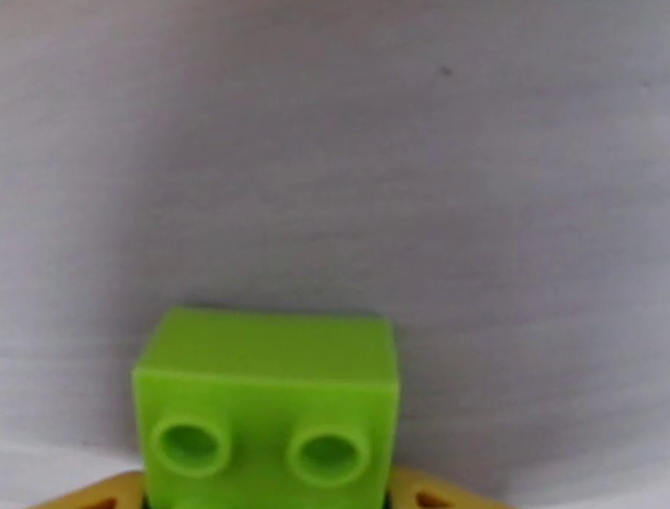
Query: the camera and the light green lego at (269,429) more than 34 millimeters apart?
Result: yes
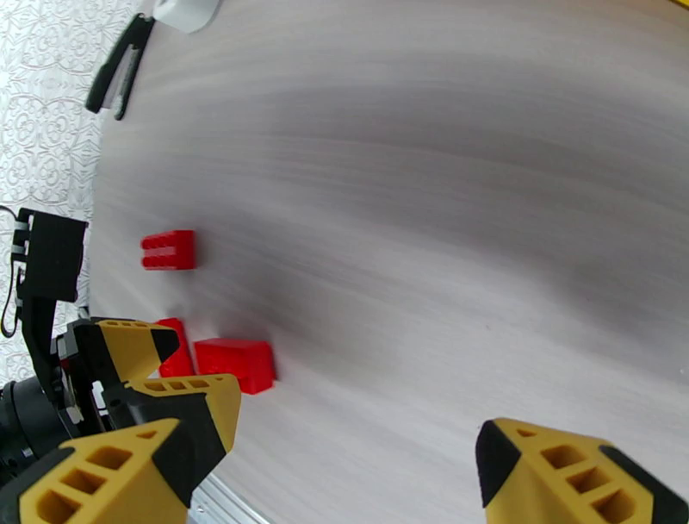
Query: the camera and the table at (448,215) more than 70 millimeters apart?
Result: yes
